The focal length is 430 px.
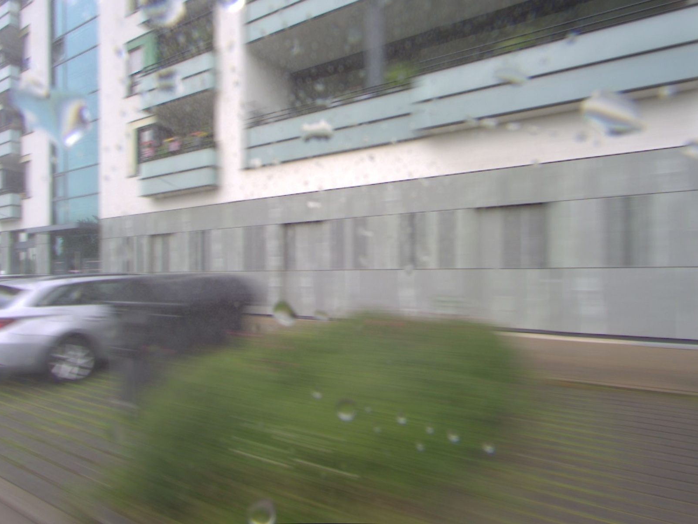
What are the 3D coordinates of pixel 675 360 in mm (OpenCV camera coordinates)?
(4834, 1401, 6616)

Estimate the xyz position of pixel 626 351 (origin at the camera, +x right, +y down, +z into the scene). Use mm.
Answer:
(4604, 1432, 7394)

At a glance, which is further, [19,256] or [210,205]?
[19,256]

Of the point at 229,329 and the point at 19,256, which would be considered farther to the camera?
the point at 19,256

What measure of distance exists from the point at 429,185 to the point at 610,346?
4634 millimetres

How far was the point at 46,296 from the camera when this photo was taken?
18.5 ft

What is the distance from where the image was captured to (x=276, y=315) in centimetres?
1190

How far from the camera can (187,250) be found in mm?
13683

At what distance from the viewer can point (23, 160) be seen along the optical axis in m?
19.2

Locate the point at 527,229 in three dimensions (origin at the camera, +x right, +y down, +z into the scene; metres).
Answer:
(3.62, -0.63, 8.97)

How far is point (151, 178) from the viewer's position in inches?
543

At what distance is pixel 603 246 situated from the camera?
27.0 ft

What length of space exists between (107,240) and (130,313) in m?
14.0

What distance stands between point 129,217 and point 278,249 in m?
7.00

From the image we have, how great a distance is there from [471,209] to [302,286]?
4.81 meters

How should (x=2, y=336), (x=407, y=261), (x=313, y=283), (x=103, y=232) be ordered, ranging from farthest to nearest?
(x=103, y=232) > (x=313, y=283) > (x=407, y=261) > (x=2, y=336)

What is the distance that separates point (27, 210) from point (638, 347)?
75.5 feet

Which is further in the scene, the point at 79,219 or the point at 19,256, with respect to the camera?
the point at 19,256

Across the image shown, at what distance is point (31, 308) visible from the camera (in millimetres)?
5371

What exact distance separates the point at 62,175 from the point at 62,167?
1.79ft

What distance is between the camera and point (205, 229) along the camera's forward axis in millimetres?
13270

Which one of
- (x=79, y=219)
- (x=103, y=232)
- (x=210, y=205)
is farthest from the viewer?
(x=79, y=219)

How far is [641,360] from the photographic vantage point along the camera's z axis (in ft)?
21.7
